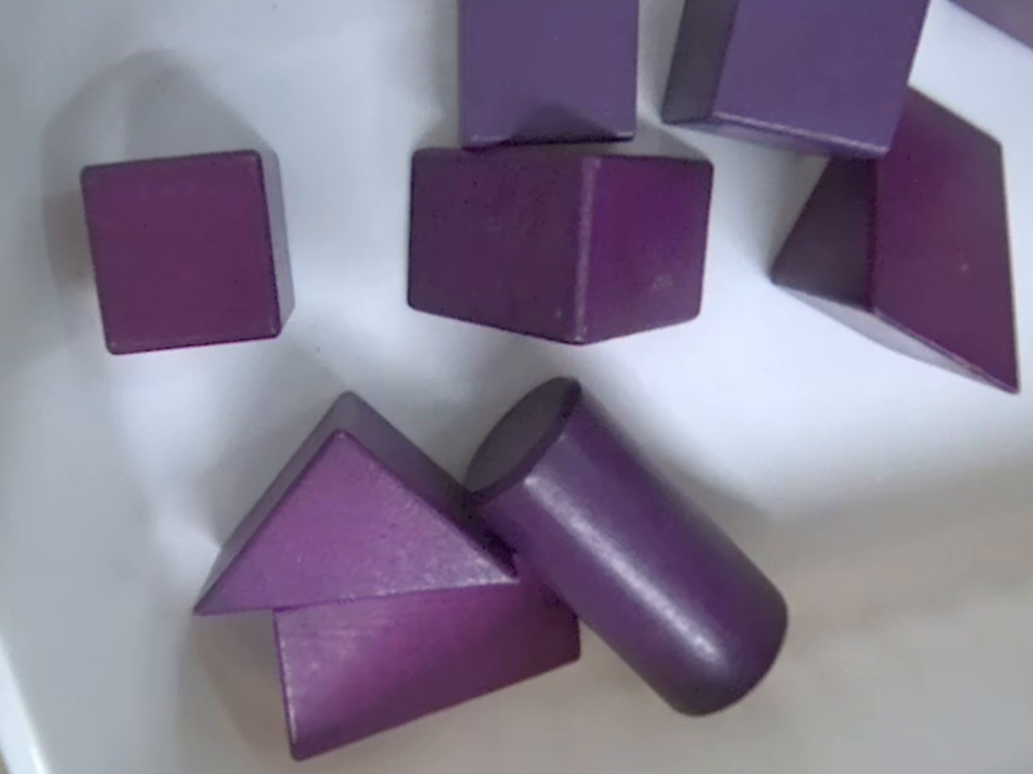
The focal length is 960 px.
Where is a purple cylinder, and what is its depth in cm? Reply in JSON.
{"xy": [613, 539], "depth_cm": 16.5}
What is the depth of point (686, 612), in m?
0.168
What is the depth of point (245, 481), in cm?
19.5
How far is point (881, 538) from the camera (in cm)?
20.0
